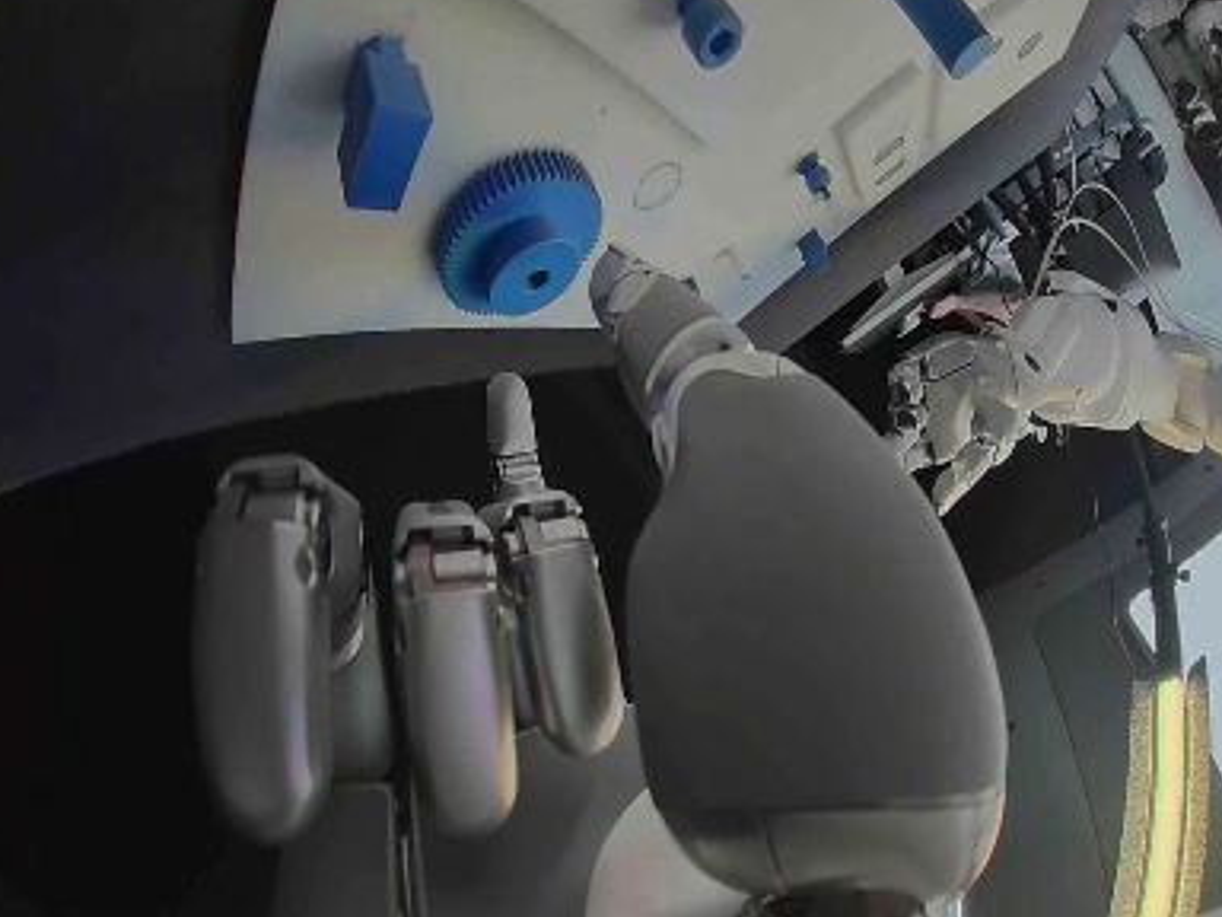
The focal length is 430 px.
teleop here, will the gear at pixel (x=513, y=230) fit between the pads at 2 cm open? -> Nope
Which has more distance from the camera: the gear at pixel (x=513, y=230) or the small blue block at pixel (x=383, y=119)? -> The gear
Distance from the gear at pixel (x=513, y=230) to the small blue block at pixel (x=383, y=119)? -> ~6.4 cm
